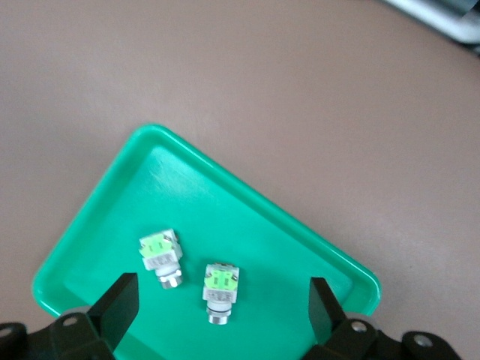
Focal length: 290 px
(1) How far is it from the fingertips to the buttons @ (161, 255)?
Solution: approx. 17.7 centimeters
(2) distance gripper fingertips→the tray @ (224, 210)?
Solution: approx. 18.8 centimeters
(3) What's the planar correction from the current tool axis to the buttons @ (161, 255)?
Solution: 7.9 centimeters left and 3.1 centimeters down
